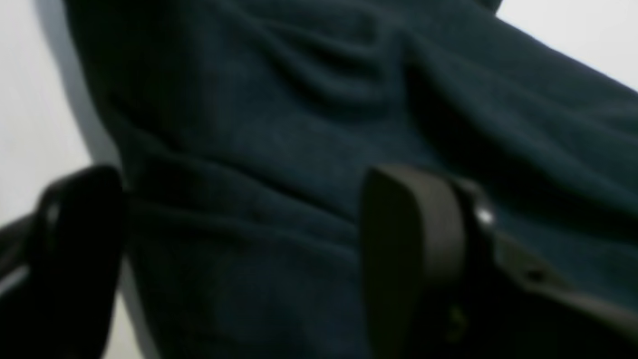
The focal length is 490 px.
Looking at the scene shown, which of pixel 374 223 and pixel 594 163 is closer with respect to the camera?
pixel 374 223

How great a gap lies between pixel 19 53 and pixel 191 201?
0.083 metres

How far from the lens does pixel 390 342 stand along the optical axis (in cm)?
9.1

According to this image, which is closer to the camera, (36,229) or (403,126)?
(36,229)

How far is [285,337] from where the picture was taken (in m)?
0.142

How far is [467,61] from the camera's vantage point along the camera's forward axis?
0.215 metres

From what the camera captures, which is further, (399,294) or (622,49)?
(622,49)

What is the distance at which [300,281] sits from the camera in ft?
0.483

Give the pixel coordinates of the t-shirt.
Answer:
(292,77)

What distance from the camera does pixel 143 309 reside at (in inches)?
5.48

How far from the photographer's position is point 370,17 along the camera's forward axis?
186mm

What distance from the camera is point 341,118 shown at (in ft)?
0.582

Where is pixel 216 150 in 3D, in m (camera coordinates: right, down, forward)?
(-0.032, -0.009, 0.149)

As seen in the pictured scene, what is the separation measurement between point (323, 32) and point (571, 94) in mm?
127

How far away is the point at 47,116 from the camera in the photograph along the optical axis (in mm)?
156

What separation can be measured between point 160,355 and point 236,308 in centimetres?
2.7

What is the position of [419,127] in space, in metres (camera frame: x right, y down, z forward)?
(0.036, -0.019, 0.193)
